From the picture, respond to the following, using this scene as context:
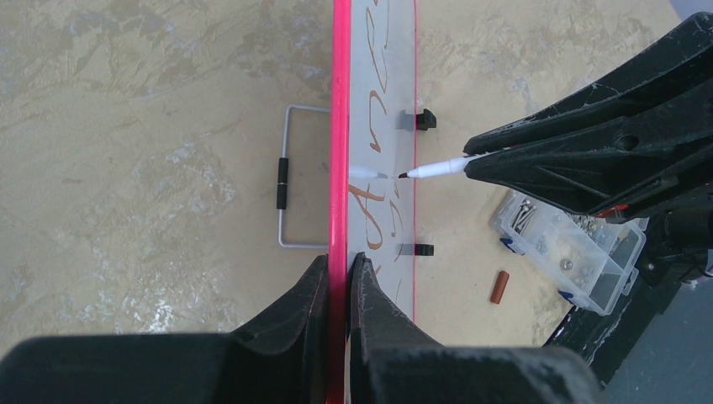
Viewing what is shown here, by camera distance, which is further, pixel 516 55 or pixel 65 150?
pixel 516 55

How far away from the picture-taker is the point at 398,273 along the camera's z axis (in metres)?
0.27

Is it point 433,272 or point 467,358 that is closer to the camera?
point 467,358

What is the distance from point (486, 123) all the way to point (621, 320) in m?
0.35

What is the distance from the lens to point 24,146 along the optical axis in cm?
32.1

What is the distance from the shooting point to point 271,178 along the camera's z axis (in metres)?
0.38

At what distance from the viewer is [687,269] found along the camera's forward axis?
54.6cm

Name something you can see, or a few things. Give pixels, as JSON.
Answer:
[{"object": "wire stand", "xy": [282, 183]}]

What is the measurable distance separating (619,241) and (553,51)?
282mm

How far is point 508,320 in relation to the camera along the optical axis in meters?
0.47

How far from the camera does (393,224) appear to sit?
23.9cm

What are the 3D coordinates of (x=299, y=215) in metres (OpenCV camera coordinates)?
(-0.068, 0.012, 0.391)

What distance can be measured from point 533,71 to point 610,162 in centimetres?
36.9

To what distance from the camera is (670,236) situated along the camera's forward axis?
1.723 feet

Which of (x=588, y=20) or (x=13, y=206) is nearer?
(x=13, y=206)

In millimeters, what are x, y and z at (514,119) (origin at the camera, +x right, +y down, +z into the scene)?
(204, -114, 483)

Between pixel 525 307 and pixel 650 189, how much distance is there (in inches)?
13.00

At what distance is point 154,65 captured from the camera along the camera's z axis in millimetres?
355
